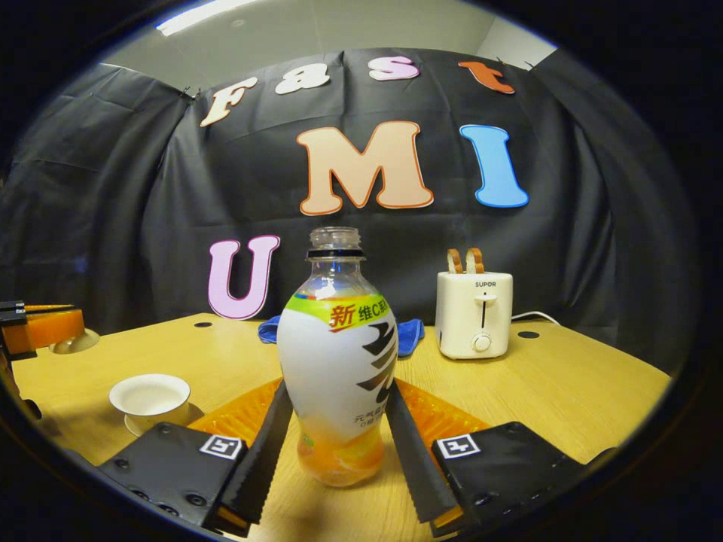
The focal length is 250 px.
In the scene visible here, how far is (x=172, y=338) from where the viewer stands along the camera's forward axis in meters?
0.407

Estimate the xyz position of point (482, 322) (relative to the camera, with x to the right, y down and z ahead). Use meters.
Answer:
(0.199, 0.093, 0.349)

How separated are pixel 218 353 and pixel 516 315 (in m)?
0.734

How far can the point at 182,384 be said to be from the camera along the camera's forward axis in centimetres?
15.4

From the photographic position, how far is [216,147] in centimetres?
69.3

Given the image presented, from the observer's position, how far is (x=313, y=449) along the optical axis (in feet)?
0.345

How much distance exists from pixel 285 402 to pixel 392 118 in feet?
2.498

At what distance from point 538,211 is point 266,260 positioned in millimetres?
810

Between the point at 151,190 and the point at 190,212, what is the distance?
25.4cm

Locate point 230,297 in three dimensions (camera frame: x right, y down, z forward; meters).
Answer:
(-0.411, 0.095, 0.674)

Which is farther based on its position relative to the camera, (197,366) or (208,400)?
(197,366)

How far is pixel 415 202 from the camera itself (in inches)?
23.22

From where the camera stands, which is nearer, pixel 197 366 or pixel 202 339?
pixel 197 366

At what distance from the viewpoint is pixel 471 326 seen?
0.354 metres

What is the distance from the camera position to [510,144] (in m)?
0.523

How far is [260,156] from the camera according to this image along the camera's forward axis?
0.648 m

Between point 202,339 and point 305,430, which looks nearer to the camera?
point 305,430
